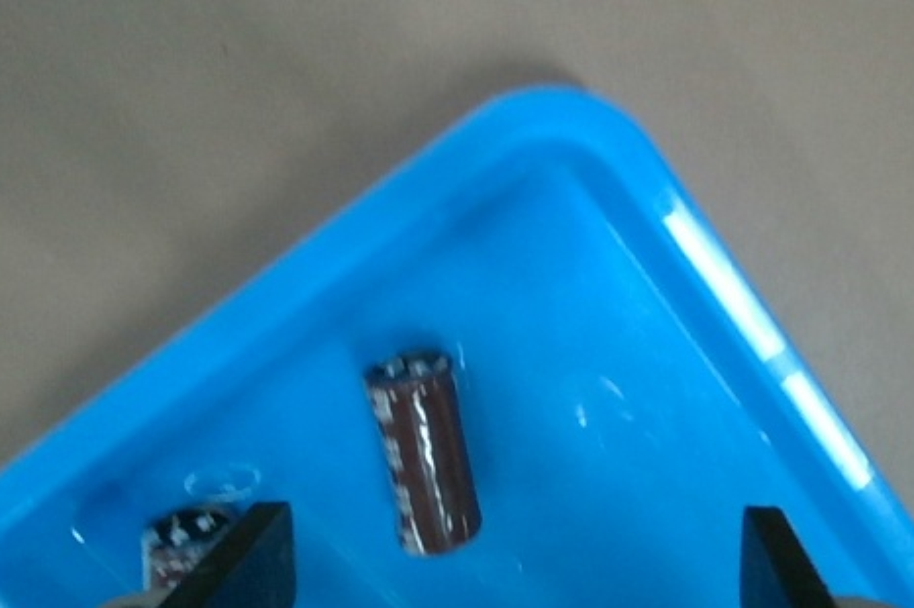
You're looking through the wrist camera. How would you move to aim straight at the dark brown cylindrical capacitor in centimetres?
Left 3.6 cm and up 1.5 cm.
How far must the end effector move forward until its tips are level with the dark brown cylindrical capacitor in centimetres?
7.0 cm.
